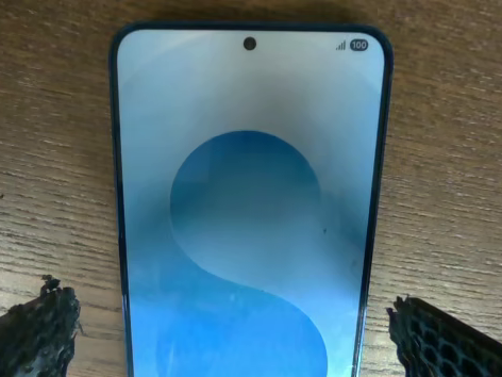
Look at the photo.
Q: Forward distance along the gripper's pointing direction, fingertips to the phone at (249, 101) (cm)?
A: 2.7 cm
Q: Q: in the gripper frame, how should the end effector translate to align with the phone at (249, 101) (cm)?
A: right 0.3 cm; up 5.3 cm
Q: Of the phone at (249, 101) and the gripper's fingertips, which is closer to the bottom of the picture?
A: the gripper's fingertips
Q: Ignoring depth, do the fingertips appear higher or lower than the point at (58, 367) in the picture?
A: higher
